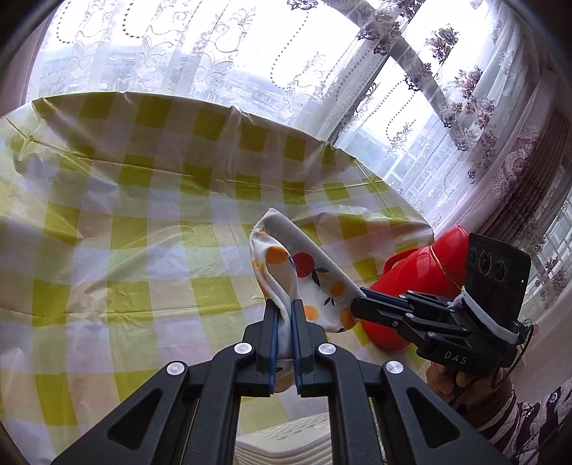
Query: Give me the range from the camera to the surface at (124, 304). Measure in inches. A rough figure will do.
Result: 8
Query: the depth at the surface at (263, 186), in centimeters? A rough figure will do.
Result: 46
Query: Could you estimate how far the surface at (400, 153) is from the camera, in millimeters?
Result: 679
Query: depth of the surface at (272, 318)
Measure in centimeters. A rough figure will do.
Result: 10
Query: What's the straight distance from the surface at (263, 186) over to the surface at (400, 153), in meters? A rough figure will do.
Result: 0.57
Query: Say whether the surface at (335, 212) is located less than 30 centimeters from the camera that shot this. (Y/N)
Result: N
